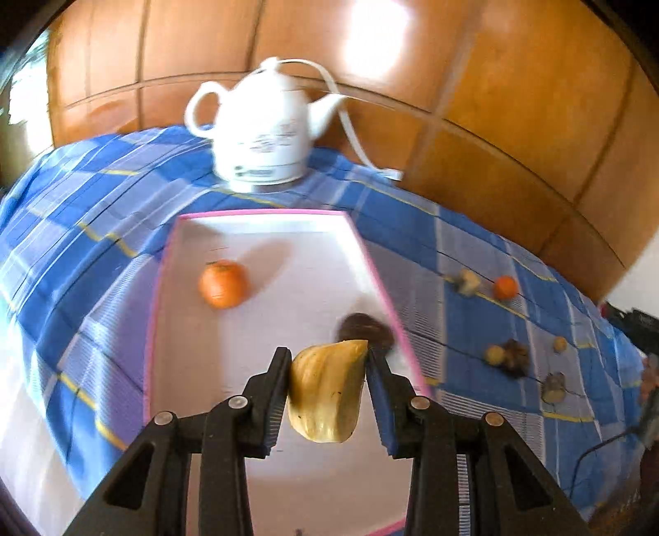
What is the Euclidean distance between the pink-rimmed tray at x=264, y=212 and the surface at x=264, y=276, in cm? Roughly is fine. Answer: 7
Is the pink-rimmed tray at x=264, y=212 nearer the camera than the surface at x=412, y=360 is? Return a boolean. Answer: false
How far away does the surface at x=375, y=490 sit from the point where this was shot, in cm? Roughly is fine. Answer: 13
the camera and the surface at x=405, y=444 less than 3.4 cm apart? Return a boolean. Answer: false
